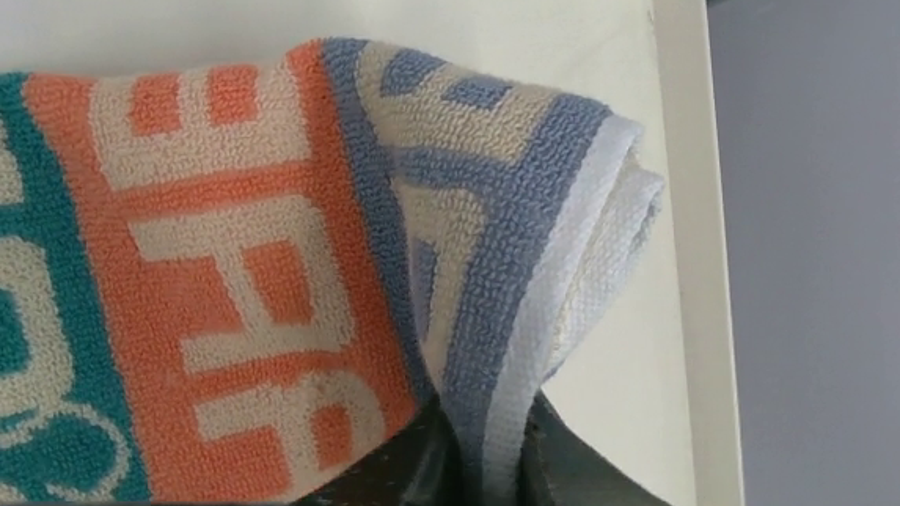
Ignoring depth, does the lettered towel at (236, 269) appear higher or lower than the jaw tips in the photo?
higher

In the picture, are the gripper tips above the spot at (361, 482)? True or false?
true

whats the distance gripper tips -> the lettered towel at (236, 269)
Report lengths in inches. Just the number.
2.7

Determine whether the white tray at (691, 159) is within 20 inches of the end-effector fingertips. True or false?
true

